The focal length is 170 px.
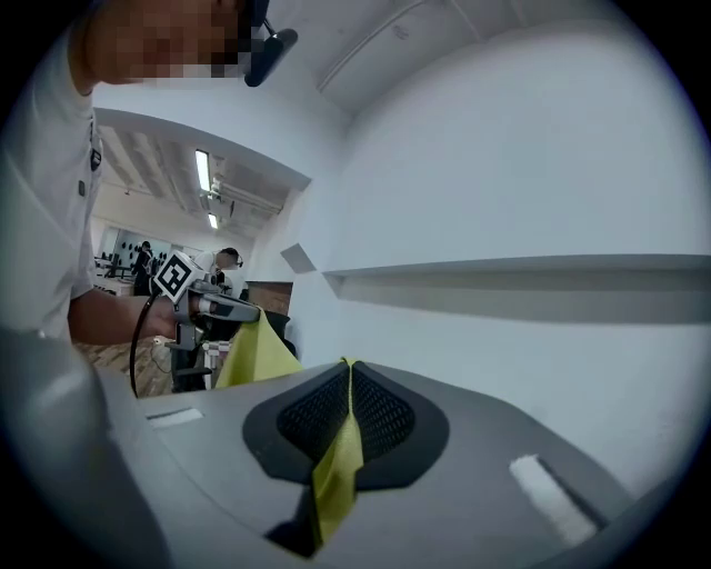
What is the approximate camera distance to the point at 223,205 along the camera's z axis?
2864 mm

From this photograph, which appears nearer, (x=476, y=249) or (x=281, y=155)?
(x=476, y=249)

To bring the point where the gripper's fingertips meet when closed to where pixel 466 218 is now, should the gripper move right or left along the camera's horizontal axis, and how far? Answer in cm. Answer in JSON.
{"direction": "right", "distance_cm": 35.0}

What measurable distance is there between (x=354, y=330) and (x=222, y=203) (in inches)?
152.62

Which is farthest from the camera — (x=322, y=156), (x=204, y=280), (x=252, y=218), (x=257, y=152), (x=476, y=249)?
(x=252, y=218)

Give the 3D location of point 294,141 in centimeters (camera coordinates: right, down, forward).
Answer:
(-44.6, -103.9, 99.3)

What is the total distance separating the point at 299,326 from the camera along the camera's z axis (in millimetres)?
1072

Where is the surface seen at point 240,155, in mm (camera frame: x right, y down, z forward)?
(-782, -863, 847)

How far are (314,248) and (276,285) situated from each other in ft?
6.192

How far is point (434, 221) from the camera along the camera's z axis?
52.4cm

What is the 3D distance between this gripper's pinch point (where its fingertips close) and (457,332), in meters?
0.581

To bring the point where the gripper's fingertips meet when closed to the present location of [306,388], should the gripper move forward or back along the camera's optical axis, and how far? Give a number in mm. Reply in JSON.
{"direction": "back", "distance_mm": 31}

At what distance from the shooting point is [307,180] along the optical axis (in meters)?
1.110

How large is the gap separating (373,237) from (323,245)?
42.9cm

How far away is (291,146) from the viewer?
3.215 feet

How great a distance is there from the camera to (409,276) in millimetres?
742

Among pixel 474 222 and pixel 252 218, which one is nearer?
pixel 474 222

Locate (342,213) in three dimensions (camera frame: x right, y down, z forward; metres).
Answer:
(-0.076, -0.423, 1.011)

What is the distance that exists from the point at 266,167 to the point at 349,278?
100.8 cm

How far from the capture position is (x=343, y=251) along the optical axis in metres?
0.906

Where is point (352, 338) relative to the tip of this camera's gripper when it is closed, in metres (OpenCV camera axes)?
(-0.005, 0.280, 0.828)

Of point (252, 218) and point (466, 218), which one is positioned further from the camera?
point (252, 218)

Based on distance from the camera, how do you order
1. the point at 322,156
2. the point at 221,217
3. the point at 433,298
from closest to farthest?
the point at 433,298 → the point at 322,156 → the point at 221,217

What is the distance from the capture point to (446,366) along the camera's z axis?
20.74 inches

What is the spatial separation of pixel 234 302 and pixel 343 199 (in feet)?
3.272

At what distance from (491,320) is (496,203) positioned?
363mm

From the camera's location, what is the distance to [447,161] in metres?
0.515
